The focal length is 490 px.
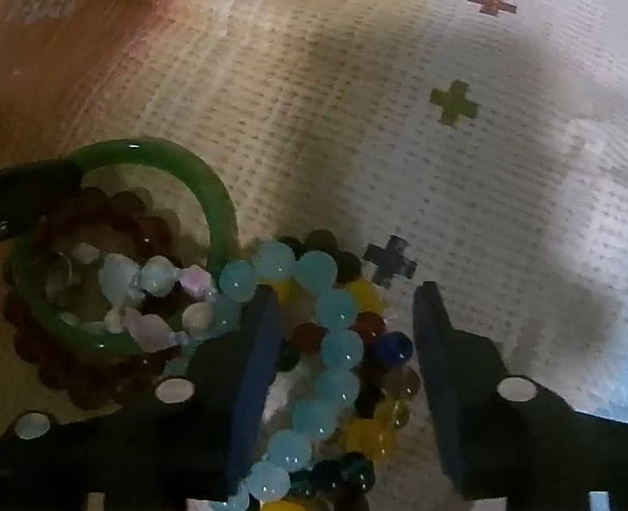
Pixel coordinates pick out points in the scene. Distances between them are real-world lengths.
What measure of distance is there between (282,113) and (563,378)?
0.126 m

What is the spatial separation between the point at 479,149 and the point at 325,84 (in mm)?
57

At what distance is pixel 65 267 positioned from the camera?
0.495ft

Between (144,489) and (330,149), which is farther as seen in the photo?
(330,149)

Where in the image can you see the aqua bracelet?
(312, 363)

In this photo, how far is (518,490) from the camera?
6.2 cm

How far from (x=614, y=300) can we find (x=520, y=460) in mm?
95

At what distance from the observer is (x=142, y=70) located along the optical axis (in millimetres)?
167

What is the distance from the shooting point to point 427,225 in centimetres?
14.9

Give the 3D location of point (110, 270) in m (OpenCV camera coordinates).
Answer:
(-0.066, 0.007, 0.147)

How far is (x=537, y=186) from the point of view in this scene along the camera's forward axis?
14.5 cm

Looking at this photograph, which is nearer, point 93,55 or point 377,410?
point 377,410

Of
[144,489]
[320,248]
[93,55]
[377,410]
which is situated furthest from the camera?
[93,55]

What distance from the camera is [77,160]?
0.155 meters

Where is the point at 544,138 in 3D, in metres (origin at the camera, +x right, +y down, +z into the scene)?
(0.078, -0.038, 0.148)

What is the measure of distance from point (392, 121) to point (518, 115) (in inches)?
1.73

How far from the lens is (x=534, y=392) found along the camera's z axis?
7.9 cm

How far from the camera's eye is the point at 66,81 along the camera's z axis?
168 mm
